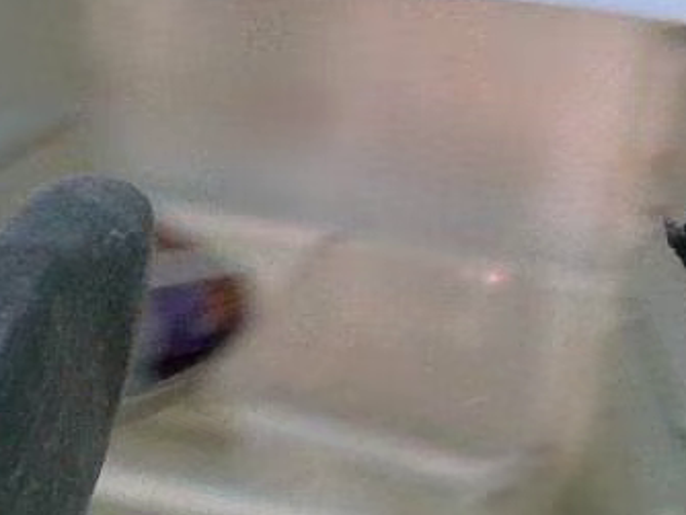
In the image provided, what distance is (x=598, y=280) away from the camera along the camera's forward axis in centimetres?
51.3

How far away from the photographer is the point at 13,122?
45.3 cm

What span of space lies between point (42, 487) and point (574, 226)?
1.538 feet

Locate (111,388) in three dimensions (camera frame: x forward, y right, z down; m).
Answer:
(0.089, -0.024, 0.014)

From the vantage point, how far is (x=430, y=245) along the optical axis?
527 millimetres

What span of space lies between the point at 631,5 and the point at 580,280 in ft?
1.036

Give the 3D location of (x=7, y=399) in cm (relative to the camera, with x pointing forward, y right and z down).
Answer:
(6.5, -2.6, 1.1)

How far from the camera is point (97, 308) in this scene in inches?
3.22

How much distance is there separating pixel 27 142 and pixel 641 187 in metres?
0.355

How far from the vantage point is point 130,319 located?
93 millimetres

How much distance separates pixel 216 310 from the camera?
0.389 m

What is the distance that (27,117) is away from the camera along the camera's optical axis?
0.466 meters

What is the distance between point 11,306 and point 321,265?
18.60 inches

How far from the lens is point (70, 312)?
2.97 inches

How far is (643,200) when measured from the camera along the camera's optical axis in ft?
1.556

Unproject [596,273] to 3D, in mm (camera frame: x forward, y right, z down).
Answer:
(513, 157, 10)
